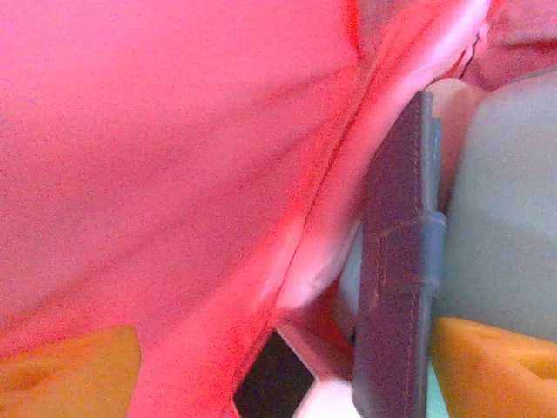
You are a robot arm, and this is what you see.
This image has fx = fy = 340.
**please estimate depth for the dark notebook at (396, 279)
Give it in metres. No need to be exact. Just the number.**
0.09

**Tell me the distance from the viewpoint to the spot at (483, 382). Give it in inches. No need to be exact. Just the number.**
3

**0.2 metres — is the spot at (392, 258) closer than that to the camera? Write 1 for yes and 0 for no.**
1

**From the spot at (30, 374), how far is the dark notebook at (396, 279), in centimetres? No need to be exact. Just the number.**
9

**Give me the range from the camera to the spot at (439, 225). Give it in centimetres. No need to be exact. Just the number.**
8

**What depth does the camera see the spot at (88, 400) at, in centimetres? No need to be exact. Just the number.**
7

